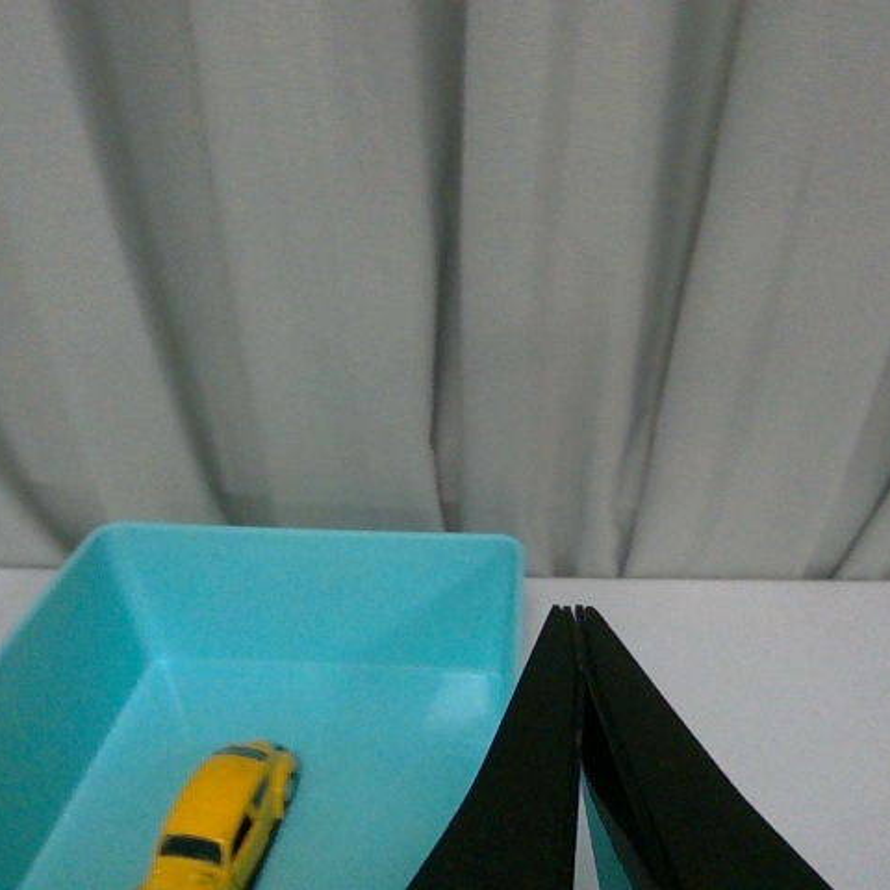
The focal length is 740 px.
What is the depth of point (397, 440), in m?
0.44
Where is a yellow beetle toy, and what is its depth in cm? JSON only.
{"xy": [228, 818], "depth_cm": 33.5}
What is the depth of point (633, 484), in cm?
48.0
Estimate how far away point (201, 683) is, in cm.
45.3
